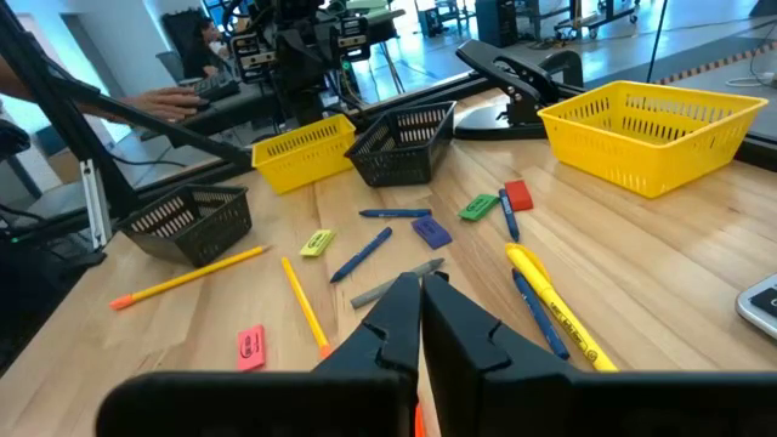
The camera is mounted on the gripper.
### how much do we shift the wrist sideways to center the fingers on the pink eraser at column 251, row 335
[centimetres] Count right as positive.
-12.1

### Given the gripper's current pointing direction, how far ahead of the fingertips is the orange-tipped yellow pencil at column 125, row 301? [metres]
0.274

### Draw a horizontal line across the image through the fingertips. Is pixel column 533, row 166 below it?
Nope.

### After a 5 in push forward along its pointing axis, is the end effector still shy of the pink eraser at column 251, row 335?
Yep.

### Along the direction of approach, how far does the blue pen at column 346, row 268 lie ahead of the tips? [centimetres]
23.5

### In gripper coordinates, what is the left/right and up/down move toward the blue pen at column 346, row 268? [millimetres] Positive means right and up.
(-47, -115)

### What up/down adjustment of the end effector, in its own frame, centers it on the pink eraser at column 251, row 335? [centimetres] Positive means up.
-14.7

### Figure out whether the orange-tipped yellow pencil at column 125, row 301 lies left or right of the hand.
left

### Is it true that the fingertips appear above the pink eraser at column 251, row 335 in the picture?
Yep.

